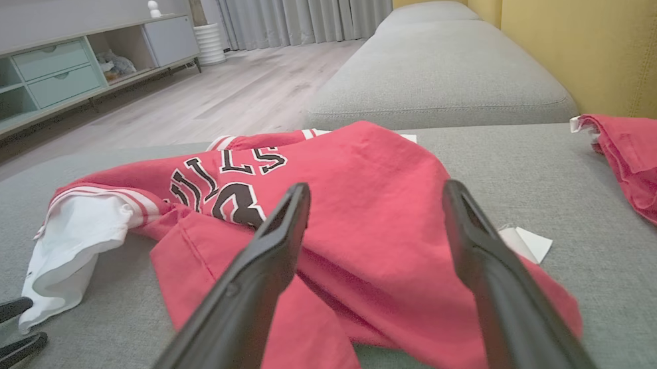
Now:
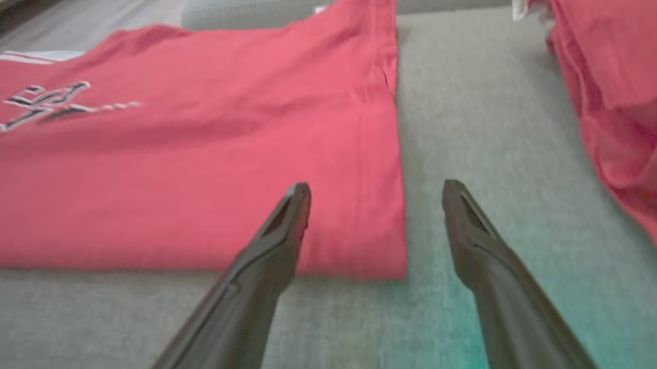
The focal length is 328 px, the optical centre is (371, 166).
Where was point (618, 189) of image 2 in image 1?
[643, 210]
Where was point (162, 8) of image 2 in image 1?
[241, 106]
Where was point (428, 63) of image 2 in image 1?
[521, 153]
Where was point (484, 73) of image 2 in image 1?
[558, 160]
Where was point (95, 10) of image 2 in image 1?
[182, 103]
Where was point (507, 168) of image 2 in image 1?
[585, 204]
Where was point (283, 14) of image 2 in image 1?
[384, 120]
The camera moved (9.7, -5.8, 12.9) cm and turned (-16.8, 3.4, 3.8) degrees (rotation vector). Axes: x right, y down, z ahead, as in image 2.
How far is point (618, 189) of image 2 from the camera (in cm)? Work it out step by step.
Same point in image 1: (643, 210)
Lens distortion: small
Corrected for the turn = (643, 210) rotated by (16.8, -3.4, -3.8) degrees = (614, 96)
Shift in y = 96 − 189 = -93 px
Pixels from centre = 96 − 166 = -70 px
Depth = (focal length × move down − pixels from centre × move ahead) / shift = (328 × (-5.8) − (-70) × 12.9) / (-93) = (-1902.4 − (-903)) / (-93) = -999.4 / (-93) = 10.7 cm
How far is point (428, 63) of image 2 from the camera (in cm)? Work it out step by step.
Same point in image 1: (521, 153)
Lens distortion: small
Corrected for the turn = (521, 153) rotated by (16.8, -3.4, -3.8) degrees = (502, 44)
Shift in x = 502 − 428 = 74 px
Pixels from centre = 502 − 371 = 131 px
Depth = (focal length × move right − pixels from centre × move ahead) / shift = (328 × 9.7 − 131 × 12.9) / 74 = (3181.6 − 1689.9) / 74 = 1491.7 / 74 = 20.2 cm
